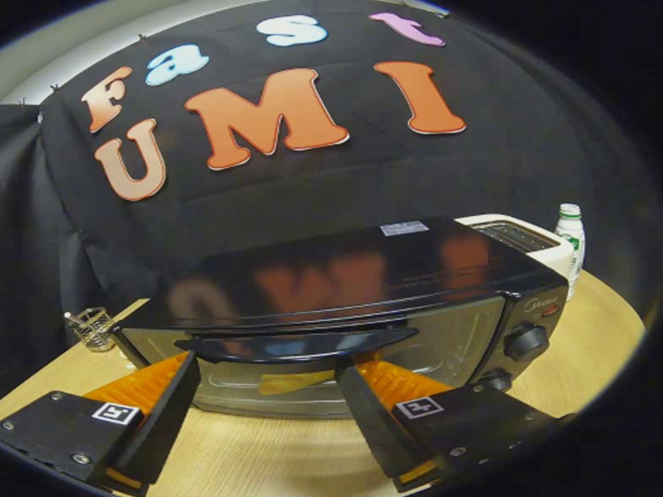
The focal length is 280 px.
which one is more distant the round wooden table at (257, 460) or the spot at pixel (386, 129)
the spot at pixel (386, 129)
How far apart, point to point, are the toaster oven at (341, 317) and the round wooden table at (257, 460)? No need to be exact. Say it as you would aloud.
twenty-two centimetres
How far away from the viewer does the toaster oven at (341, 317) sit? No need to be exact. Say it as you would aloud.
eighteen centimetres
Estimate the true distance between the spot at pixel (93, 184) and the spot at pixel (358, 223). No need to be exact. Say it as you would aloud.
ninety-three centimetres
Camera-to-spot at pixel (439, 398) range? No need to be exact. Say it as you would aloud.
eight centimetres
